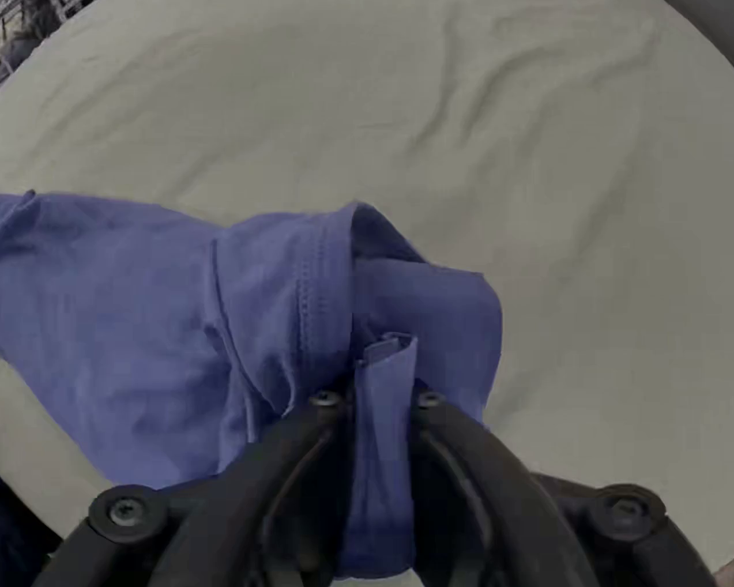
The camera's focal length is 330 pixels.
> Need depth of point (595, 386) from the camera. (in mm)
Estimated at 139 millimetres.
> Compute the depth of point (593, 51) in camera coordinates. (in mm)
Around 240 millimetres.
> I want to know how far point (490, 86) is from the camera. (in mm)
I'd say 212 millimetres.
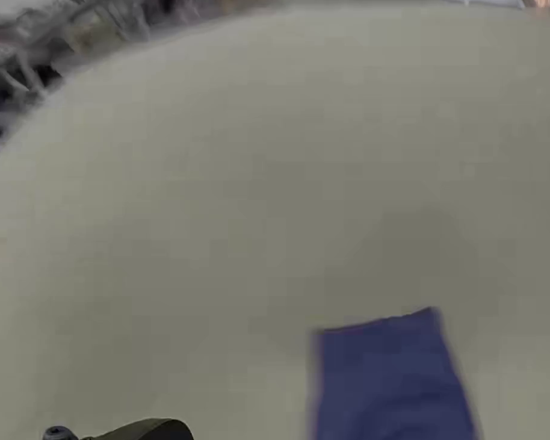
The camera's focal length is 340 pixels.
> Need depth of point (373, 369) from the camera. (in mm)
Estimated at 193 millimetres.
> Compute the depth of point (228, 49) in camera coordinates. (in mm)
Around 677 millimetres.
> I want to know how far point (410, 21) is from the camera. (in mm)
I'd say 591 millimetres.
